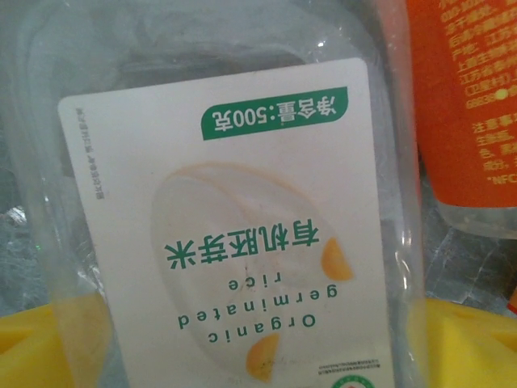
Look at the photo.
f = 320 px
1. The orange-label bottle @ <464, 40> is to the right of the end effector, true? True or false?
true
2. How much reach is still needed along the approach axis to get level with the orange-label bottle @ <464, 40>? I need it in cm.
0.7 centimeters
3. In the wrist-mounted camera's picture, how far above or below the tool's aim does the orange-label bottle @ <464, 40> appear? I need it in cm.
up by 7.2 centimeters
